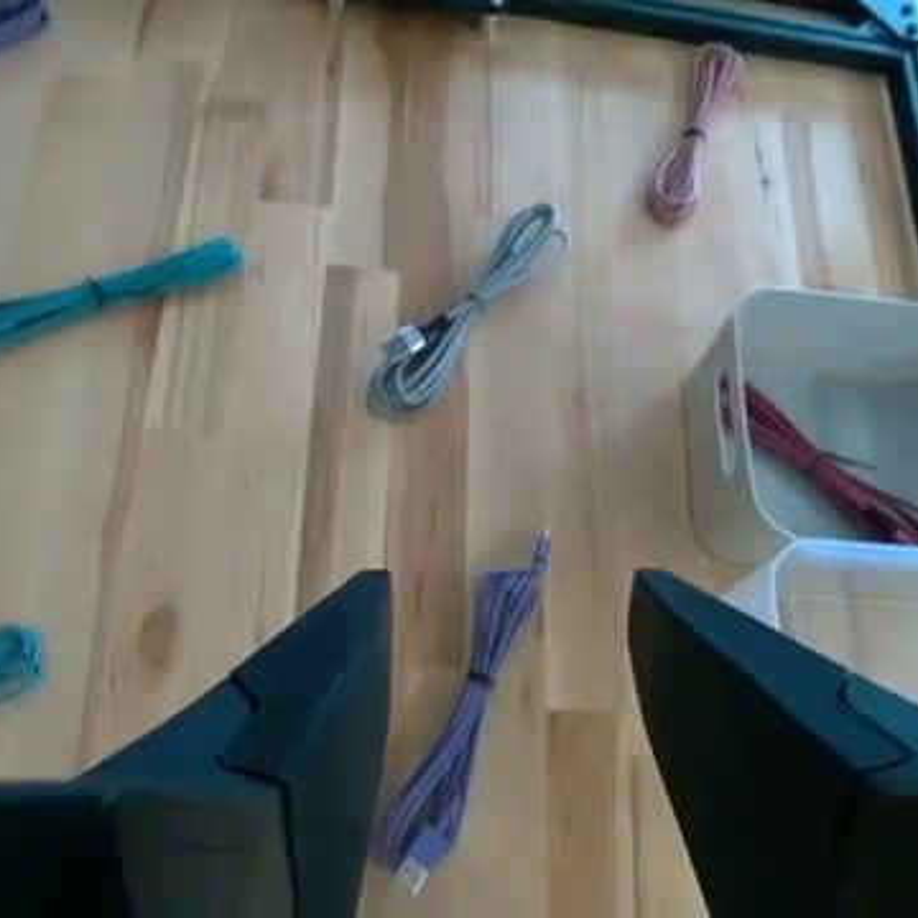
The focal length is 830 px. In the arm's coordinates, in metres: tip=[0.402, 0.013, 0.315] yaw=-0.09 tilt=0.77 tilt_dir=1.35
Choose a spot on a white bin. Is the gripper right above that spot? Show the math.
White bin: at (881, 330)
Going straight down, the gripper lands at: (382, 753)
Error right in the image ≈ 0.274 m
Error up in the image ≈ 0.229 m
Image right, in the arm's axes = (cos(yaw), sin(yaw)) = (cos(-0.09), sin(-0.09)) = (0.996, -0.090)
Image up, in the arm's axes = (-sin(yaw), cos(yaw)) = (0.090, 0.996)
Move = error right * image right + error up * image up = 0.274 * (0.996, -0.090) + 0.229 * (0.090, 0.996) = (0.294, 0.203) m
Goal = tip + move = (0.402, 0.013) + (0.294, 0.203) = (0.696, 0.216) m
Distance to move = sqrt(0.294^2 + 0.203^2) = 0.357 m
Lined up (within 0.02 m)? 0.357 >= 0.02, so no
